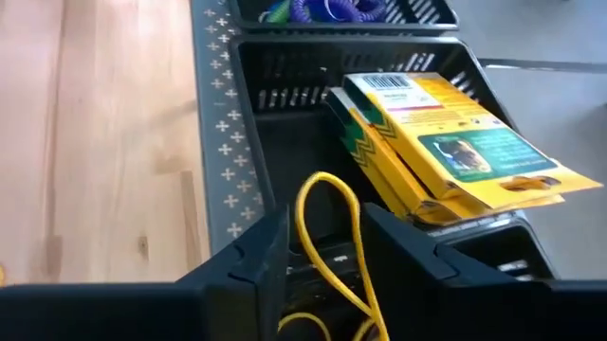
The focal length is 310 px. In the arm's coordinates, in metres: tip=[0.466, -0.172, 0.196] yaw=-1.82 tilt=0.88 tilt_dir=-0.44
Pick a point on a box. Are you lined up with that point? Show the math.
Box: pixel (470, 159)
Spot straight below the gripper: (264, 292)
Offset right in the image ≈ 0.068 m
Offset up in the image ≈ 0.035 m
Image right, in the arm's axes = (cos(yaw), sin(yaw)) = (cos(-1.82), sin(-1.82)) = (-0.247, -0.969)
Image up, in the arm's axes = (-sin(yaw), cos(yaw)) = (0.969, -0.247)
Move = offset right · image right + offset up · image up = 0.068 · (-0.247, -0.969) + 0.035 · (0.969, -0.247) = (0.017, -0.075) m
New position = tip + move = (0.466, -0.172) + (0.017, -0.075) = (0.483, -0.247) m
Distance to move = √(0.017² + (-0.075)²) = 0.077 m
Lined up (within 0.02 m)? 0.077 ≥ 0.02, so no
